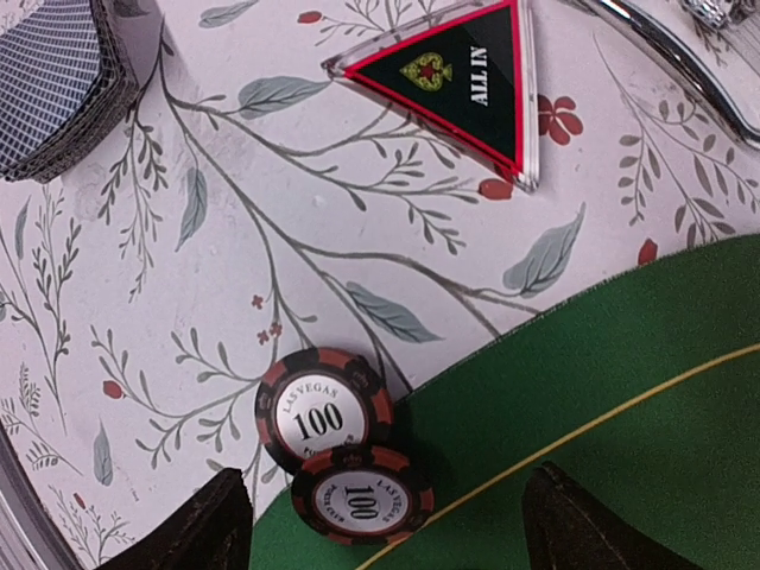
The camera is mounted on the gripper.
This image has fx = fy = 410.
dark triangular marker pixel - (463, 71)
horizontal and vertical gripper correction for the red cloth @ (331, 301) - not found
